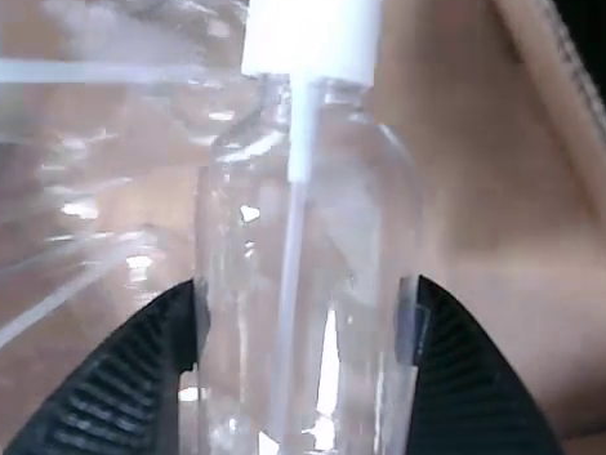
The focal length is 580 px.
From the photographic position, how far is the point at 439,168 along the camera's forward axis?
133mm

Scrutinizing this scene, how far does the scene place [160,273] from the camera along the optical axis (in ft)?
0.549

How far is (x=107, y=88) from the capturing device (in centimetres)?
15.9

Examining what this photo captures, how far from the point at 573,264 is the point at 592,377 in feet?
0.087

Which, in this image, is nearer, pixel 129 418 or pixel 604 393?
pixel 129 418

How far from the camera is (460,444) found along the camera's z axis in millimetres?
88

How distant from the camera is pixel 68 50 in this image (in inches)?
6.27

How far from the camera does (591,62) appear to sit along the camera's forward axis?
0.388 ft

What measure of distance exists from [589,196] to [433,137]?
0.110 feet

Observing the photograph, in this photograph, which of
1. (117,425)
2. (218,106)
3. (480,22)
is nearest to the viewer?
(117,425)

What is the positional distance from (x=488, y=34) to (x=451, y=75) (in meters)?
0.011

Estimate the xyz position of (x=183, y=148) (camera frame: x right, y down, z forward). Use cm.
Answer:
(-3.2, -2.1, 15.5)

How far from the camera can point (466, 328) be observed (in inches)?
4.50

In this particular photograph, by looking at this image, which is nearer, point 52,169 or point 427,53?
point 427,53

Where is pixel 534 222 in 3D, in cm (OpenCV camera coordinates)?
(5.0, -0.1, 12.9)

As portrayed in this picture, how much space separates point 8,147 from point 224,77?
7.6 cm

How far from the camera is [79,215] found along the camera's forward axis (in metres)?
0.173

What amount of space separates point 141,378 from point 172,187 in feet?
0.233

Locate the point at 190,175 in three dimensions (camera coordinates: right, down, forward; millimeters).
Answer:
(-30, -14, 157)

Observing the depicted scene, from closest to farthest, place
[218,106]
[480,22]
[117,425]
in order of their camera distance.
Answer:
[117,425] < [480,22] < [218,106]

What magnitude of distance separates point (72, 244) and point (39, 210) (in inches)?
0.58

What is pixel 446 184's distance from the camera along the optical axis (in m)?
0.133

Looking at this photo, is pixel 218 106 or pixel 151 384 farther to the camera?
pixel 218 106
